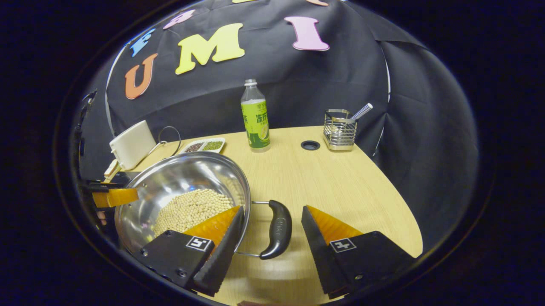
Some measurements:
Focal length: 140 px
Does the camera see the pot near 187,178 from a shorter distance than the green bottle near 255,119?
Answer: yes
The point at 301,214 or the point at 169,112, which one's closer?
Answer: the point at 301,214
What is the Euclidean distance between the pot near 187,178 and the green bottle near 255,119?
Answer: roughly 216 mm
